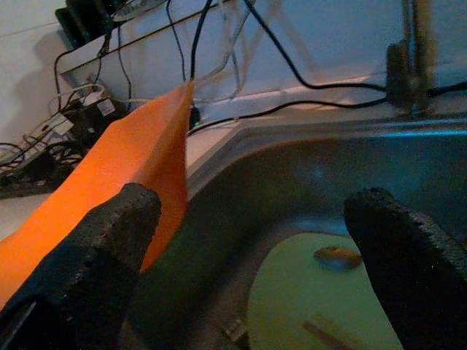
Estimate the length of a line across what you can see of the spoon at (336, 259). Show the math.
Actual size: about 3.5 cm
Edges: (336, 269), (338, 246)
Size in the image = sqrt((338 - 336)^2 + (269 - 246)^2) = 23 px
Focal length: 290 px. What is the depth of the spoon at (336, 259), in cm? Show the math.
Depth = focal length * actual size / size in the image = 290 * 3.5 / 23 = 44.1 cm
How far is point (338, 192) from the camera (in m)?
0.43
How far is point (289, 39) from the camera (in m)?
0.44
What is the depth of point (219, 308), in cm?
41.7
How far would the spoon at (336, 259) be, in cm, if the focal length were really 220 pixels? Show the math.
Depth = focal length * actual size / size in the image = 220 * 3.5 / 23 = 33.5 cm
